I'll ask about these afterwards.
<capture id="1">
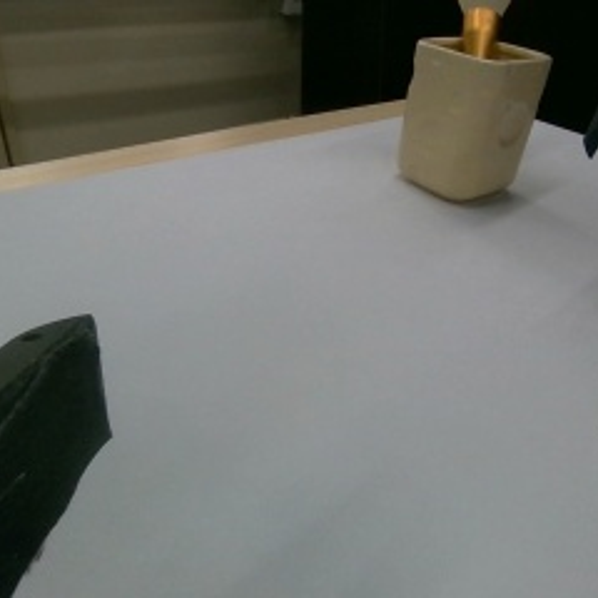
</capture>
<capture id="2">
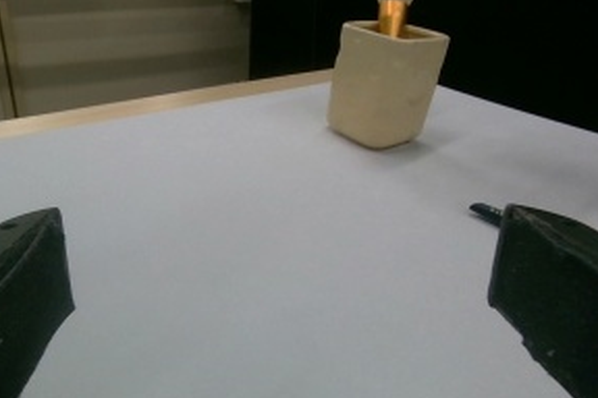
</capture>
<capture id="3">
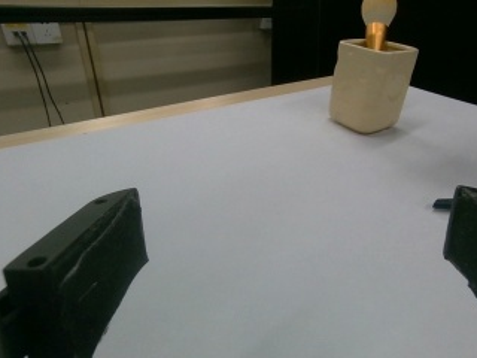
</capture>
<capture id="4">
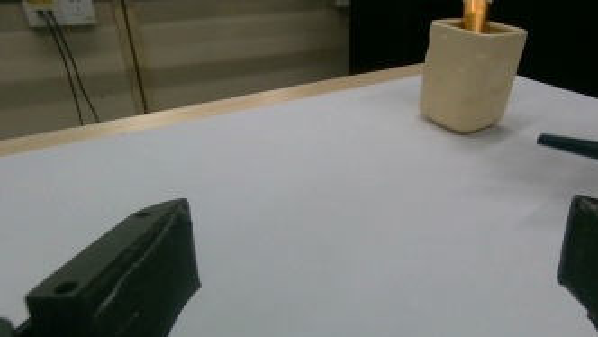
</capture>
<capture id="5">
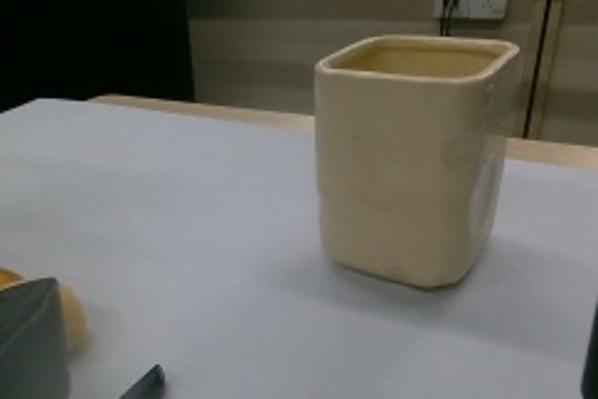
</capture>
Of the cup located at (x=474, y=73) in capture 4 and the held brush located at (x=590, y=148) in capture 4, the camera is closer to the held brush.
